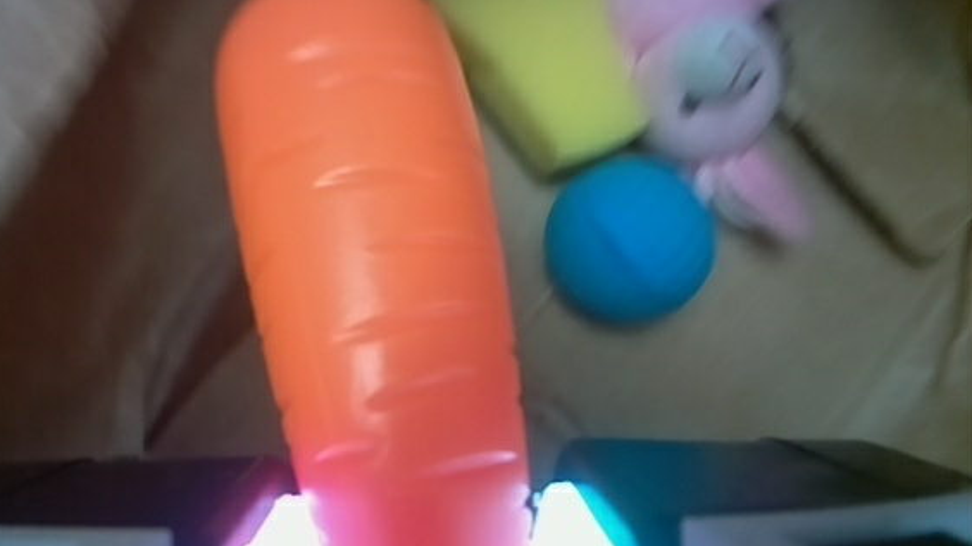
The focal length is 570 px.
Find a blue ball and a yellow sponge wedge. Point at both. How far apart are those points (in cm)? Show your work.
Blue ball: pixel (629, 235), depth ≈ 12.8 cm
Yellow sponge wedge: pixel (523, 6), depth ≈ 13.5 cm
Gap in the image plane ≈ 6.1 cm
Depth gap = 13.5 − 12.8 = 0.7 cm
Total distance = √(gap in the image plane² + depth gap²) = √(6.1² + 0.7²) = 6.1 cm
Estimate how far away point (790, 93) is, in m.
0.15
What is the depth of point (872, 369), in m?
0.16
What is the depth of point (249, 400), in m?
0.16
